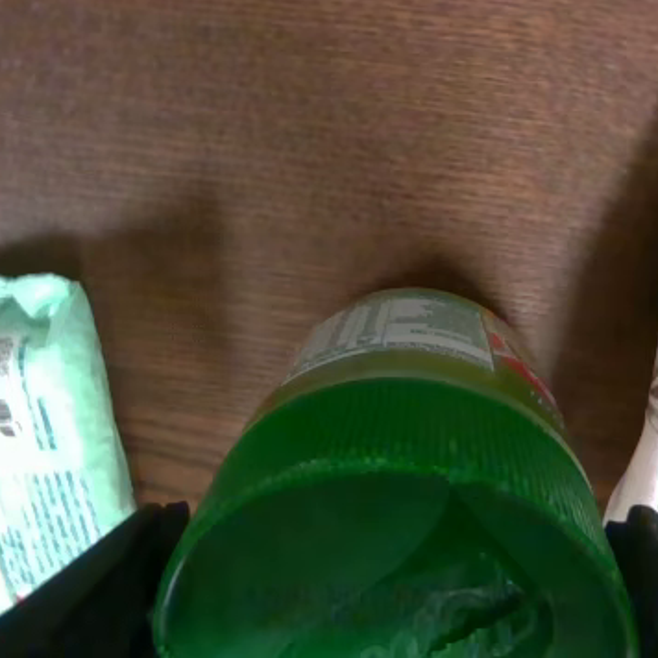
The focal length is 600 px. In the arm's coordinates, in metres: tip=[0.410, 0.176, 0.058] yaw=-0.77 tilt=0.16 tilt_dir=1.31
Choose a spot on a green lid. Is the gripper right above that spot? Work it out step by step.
Green lid: at (396, 531)
Going straight down, the gripper lands at: (383, 544)
Gap right in the picture: about 0.004 m
Gap up in the picture: about 0.016 m
Picture right, in the arm's axes = (cos(yaw), sin(yaw)) = (cos(-0.77), sin(-0.77)) = (0.718, -0.696)
Picture up, in the arm's axes = (-sin(yaw), cos(yaw)) = (0.696, 0.718)
Move = gap right * picture right + gap up * picture up = 0.004 * (0.718, -0.696) + 0.016 * (0.696, 0.718) = (0.014, 0.009) m
Goal = tip + move = (0.410, 0.176) + (0.014, 0.009) = (0.424, 0.185) m
Distance to move = sqrt(0.014^2 + 0.009^2) = 0.017 m
Lined up (within 0.02 m)? 0.017 < 0.02, so yes
